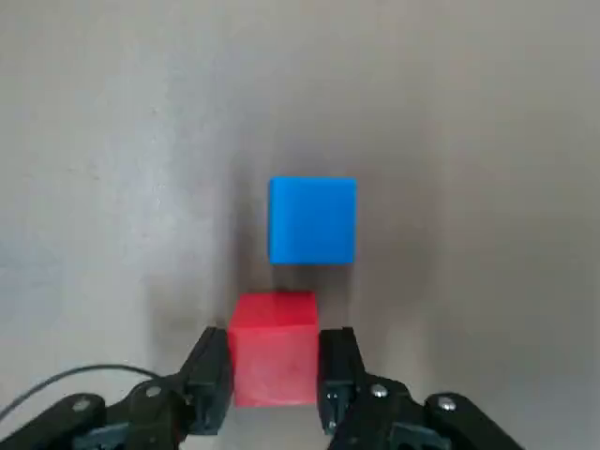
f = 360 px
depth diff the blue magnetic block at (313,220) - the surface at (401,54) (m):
-0.035
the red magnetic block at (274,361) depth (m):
0.131
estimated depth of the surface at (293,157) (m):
0.178
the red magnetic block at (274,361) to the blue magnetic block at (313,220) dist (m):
0.055
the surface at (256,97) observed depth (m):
0.173
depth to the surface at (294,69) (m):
0.174
